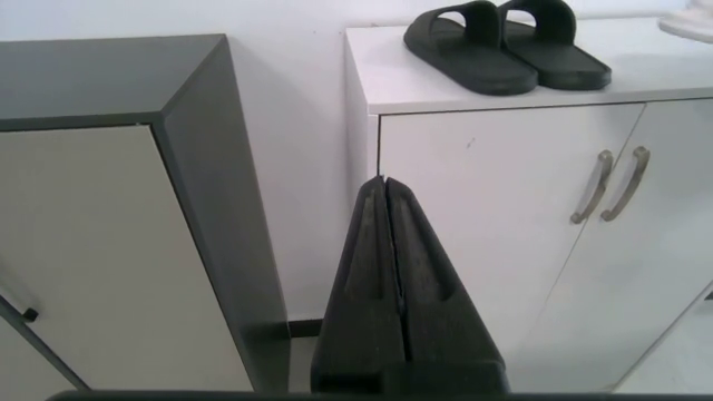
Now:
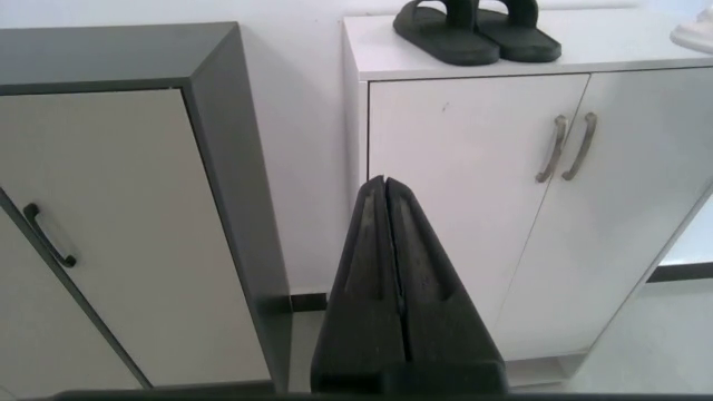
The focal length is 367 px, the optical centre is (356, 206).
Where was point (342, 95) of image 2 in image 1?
[344, 116]
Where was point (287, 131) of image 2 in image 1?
[286, 154]
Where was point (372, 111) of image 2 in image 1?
[378, 149]
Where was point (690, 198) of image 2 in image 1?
out of view
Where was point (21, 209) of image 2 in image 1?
out of view
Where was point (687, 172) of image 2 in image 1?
out of view
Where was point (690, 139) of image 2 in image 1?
out of view
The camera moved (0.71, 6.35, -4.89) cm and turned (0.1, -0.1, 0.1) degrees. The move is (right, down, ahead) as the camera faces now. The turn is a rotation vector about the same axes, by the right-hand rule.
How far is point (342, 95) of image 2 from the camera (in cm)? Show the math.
Same point in image 1: (344, 116)
Lens distortion: small
Corrected for the turn = (344, 116) rotated by (-0.1, 0.1, -0.1) degrees = (344, 117)
Shift in y = 117 - 95 = 22 px
Pixels from centre = 117 - 206 = -89 px
Depth = (focal length · move down - pixels from centre · move ahead) / shift = (367 · 6.35 - (-89) · (-4.89)) / 22 = (2330.45 - 435.21) / 22 = 1895.24 / 22 = 86.1 cm
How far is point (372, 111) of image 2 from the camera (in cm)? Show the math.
Same point in image 1: (378, 149)
Lens distortion: small
Corrected for the turn = (378, 149) rotated by (-0.1, 0.1, -0.1) degrees = (379, 150)
Shift in y = 150 - 111 = 39 px
Pixels from centre = 150 - 206 = -56 px
Depth = (focal length · move down - pixels from centre · move ahead) / shift = (367 · 6.35 - (-56) · (-4.89)) / 39 = (2330.45 - 273.84) / 39 = 2056.61 / 39 = 52.7 cm
